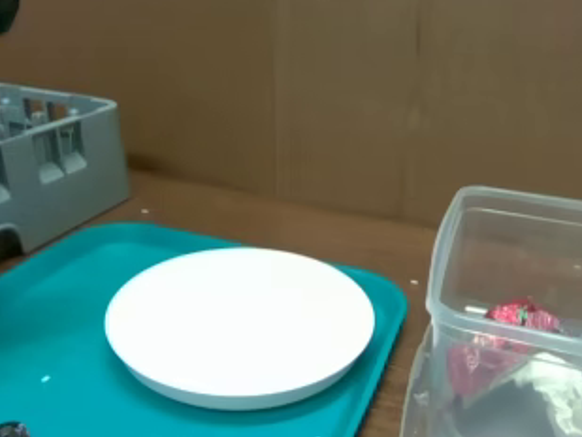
1. whats closer to the camera the spot at pixel [202, 358] or the spot at pixel [66, 10]
spot at pixel [202, 358]
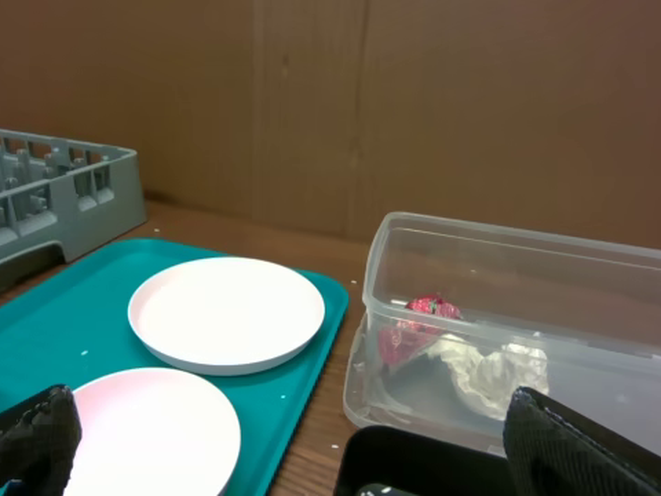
2. whats closer to the camera the spot at pixel [391, 37] or the spot at pixel [508, 427]
spot at pixel [508, 427]
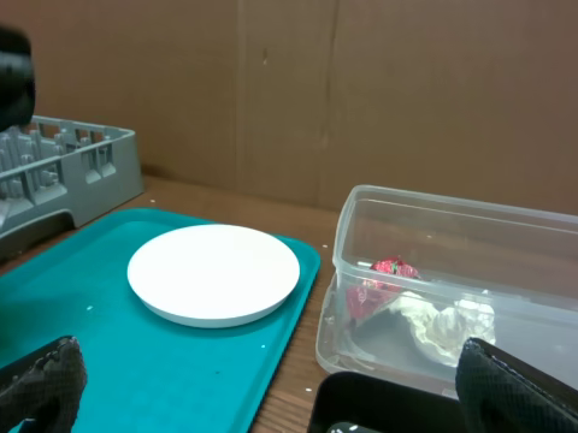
3. whats closer to the camera the spot at pixel [329, 349] or the spot at pixel [283, 92]
spot at pixel [329, 349]
